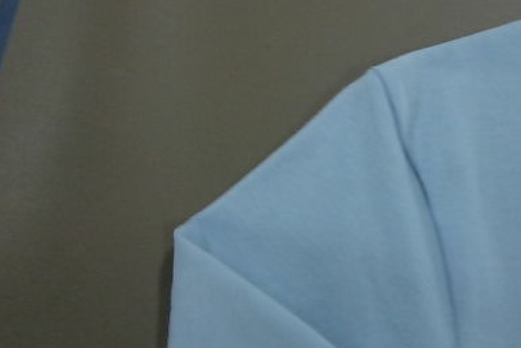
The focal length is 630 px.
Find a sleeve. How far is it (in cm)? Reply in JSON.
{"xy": [310, 314], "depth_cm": 22.2}
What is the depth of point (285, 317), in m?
0.207
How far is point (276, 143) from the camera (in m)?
0.260
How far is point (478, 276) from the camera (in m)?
0.231
